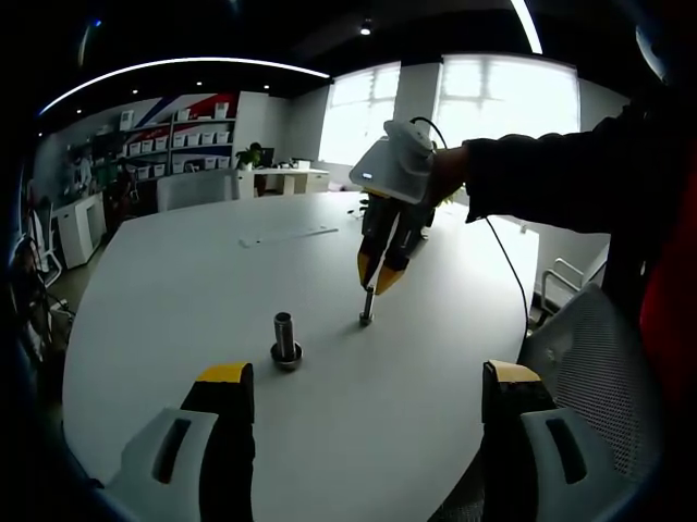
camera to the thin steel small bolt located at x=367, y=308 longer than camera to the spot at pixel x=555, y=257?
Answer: no
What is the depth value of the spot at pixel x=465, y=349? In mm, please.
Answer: I'd say 306 millimetres.
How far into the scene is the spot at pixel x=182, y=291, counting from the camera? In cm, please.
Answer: Somewhere near 31.2 centimetres.
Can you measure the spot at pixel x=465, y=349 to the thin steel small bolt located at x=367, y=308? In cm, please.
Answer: It comes to 16.3 centimetres.
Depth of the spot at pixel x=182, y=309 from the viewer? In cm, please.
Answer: It's roughly 27.5 centimetres from the lens.
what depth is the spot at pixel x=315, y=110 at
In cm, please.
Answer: About 374.4 centimetres.
